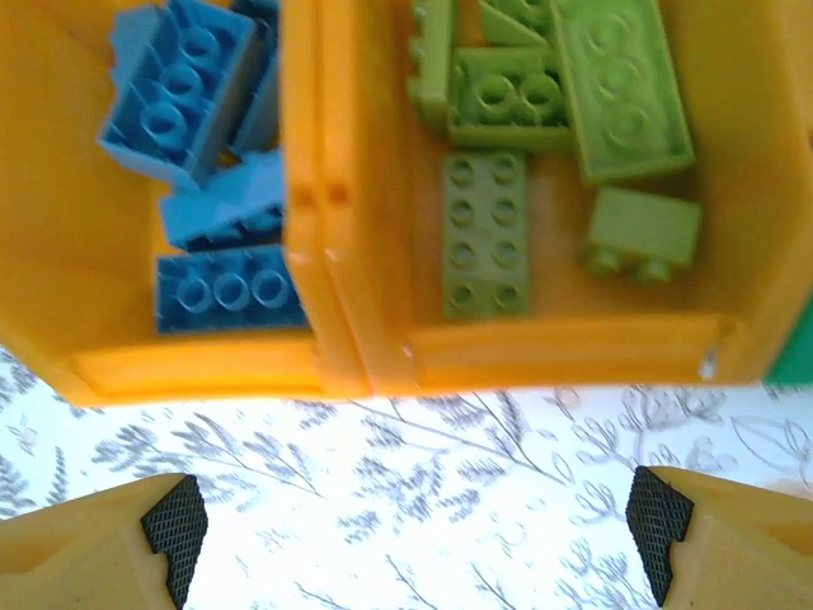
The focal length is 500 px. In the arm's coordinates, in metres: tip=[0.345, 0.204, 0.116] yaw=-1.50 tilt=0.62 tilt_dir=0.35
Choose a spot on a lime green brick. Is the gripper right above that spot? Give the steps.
Lime green brick: pixel (625, 108)
Spot straight below the gripper: (464, 434)
Error right in the image ≈ 0.059 m
Error up in the image ≈ 0.105 m
Image right, in the arm's axes = (cos(yaw), sin(yaw)) = (cos(-1.50), sin(-1.50)) = (0.071, -0.997)
Image up, in the arm's axes = (-sin(yaw), cos(yaw)) = (0.997, 0.071)
Move = error right × image right + error up × image up = 0.059 × (0.071, -0.997) + 0.105 × (0.997, 0.071) = (0.109, -0.051) m
Target = tip + move = (0.345, 0.204) + (0.109, -0.051) = (0.454, 0.153) m
Length of the move = √(0.109² + (-0.051)²) = 0.120 m
Lined up (within 0.02 m)? 0.120 ≥ 0.02, so no
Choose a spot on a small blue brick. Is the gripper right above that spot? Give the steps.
Small blue brick: pixel (226, 289)
Spot straight below the gripper: (464, 434)
Error right in the image ≈ -0.087 m
Error up in the image ≈ 0.057 m
Image right, in the arm's axes = (cos(yaw), sin(yaw)) = (cos(-1.50), sin(-1.50)) = (0.071, -0.997)
Image up, in the arm's axes = (-sin(yaw), cos(yaw)) = (0.997, 0.071)
Move = error right × image right + error up × image up = -0.087 × (0.071, -0.997) + 0.057 × (0.997, 0.071) = (0.051, 0.091) m
Target = tip + move = (0.345, 0.204) + (0.051, 0.091) = (0.396, 0.295) m
Length of the move = √(0.051² + 0.091²) = 0.104 m
Lined up (within 0.02 m)? 0.104 ≥ 0.02, so no
